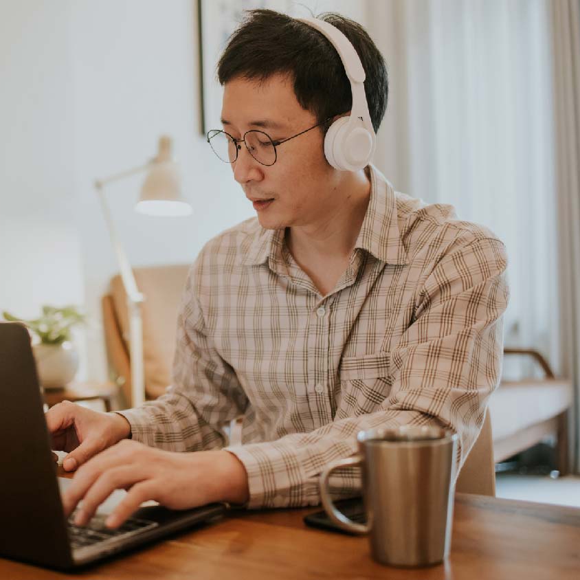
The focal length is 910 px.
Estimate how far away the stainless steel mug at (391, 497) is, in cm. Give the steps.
Endpoints: (396, 427), (396, 567)
True span ≈ 11.6 cm
Span in the image = 567 − 427 = 140 px
Distance from the camera = focal length × true span ÷ span in the image = 910 × 11.6 ÷ 140 = 75.4 cm
